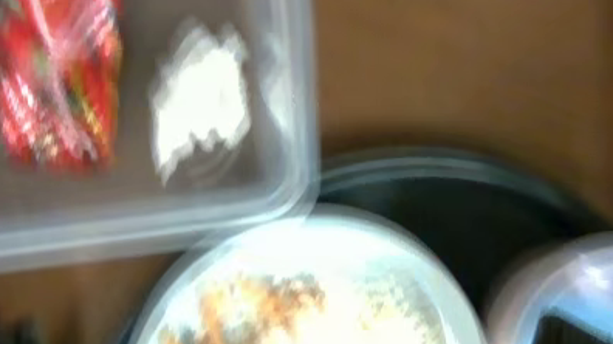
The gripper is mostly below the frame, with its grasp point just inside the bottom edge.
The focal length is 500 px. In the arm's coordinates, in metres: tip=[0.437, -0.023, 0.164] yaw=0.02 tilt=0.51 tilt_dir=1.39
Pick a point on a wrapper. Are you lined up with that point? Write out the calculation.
Wrapper: at (54, 44)
Spot straight below the gripper: (255, 245)
Offset right in the image ≈ -0.098 m
Offset up in the image ≈ 0.097 m
Image right, in the arm's axes = (cos(yaw), sin(yaw)) = (cos(0.02), sin(0.02)) = (1.000, 0.020)
Image up, in the arm's axes = (-sin(yaw), cos(yaw)) = (-0.020, 1.000)
Move = offset right × image right + offset up × image up = -0.098 × (1.000, 0.020) + 0.097 × (-0.020, 1.000) = (-0.100, 0.095) m
New position = tip + move = (0.437, -0.023) + (-0.100, 0.095) = (0.337, 0.072) m
Length of the move = √((-0.100)² + 0.095²) = 0.138 m
Lined up (within 0.02 m)? 0.138 ≥ 0.02, so no
